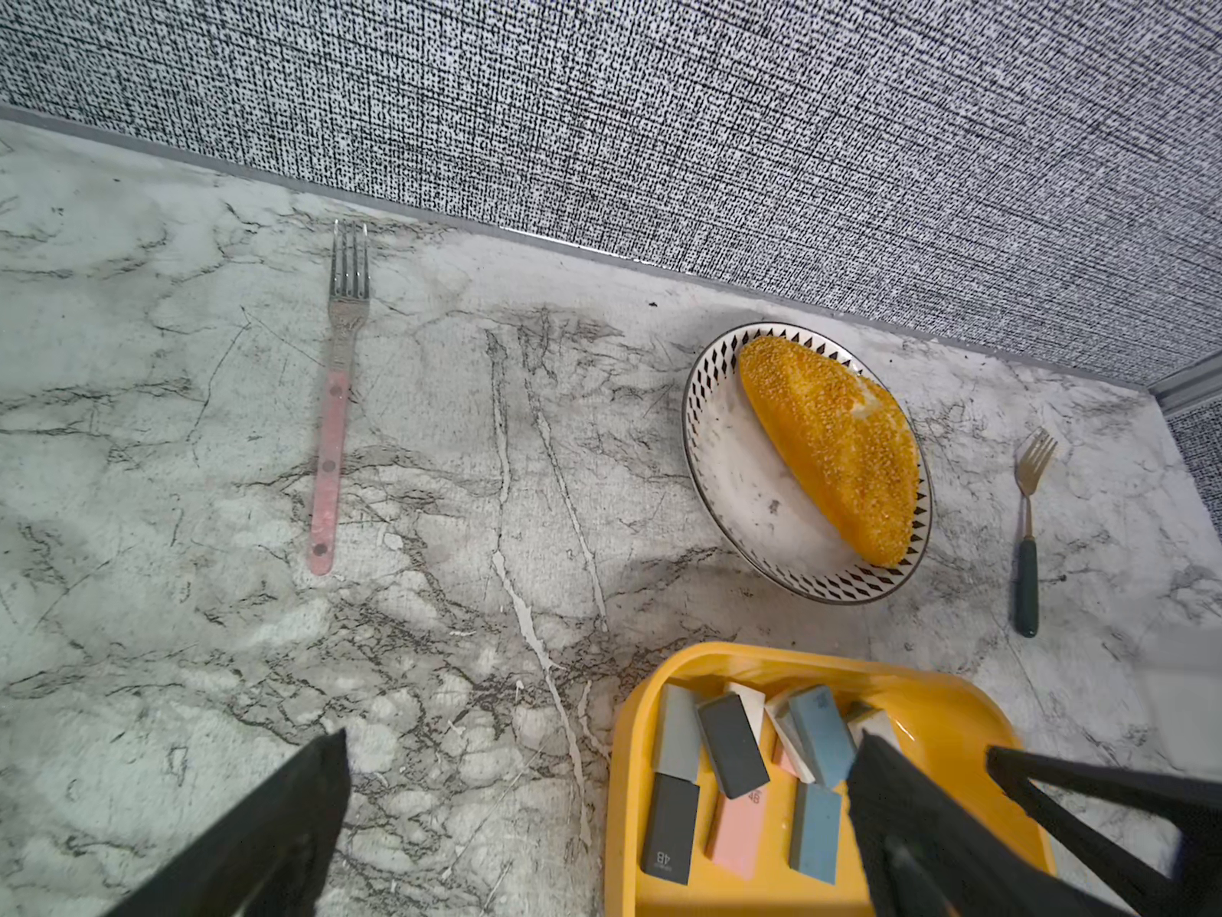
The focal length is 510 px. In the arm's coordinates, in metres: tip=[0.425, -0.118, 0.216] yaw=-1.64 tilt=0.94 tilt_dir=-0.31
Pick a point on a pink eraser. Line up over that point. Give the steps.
Pink eraser: pixel (732, 850)
Where the gripper would land: (470, 734)
Gap right in the picture: about 0.141 m
Gap up in the picture: about -0.053 m
Picture right, in the arm's axes = (cos(yaw), sin(yaw)) = (cos(-1.64), sin(-1.64)) = (-0.069, -0.998)
Picture up, in the arm's axes = (-sin(yaw), cos(yaw)) = (0.998, -0.069)
Move = gap right * picture right + gap up * picture up = 0.141 * (-0.069, -0.998) + (-0.053) * (0.998, -0.069) = (-0.063, -0.137) m
Goal = tip + move = (0.425, -0.118) + (-0.063, -0.137) = (0.362, -0.255) m
Distance to move = sqrt((-0.063)^2 + (-0.137)^2) = 0.151 m
Lined up before the move (within 0.02 m)? 0.151 >= 0.02, so no
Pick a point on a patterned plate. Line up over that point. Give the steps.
Patterned plate: pixel (757, 502)
Where the gripper would land: (470, 734)
Gap right in the picture: about 0.186 m
Gap up in the picture: about 0.136 m
Picture right, in the arm's axes = (cos(yaw), sin(yaw)) = (cos(-1.64), sin(-1.64)) = (-0.069, -0.998)
Picture up, in the arm's axes = (-sin(yaw), cos(yaw)) = (0.998, -0.069)
Move = gap right * picture right + gap up * picture up = 0.186 * (-0.069, -0.998) + 0.136 * (0.998, -0.069) = (0.123, -0.195) m
Goal = tip + move = (0.425, -0.118) + (0.123, -0.195) = (0.548, -0.313) m
Distance to move = sqrt(0.123^2 + (-0.195)^2) = 0.231 m
Lined up before the move (within 0.02 m)? 0.231 >= 0.02, so no
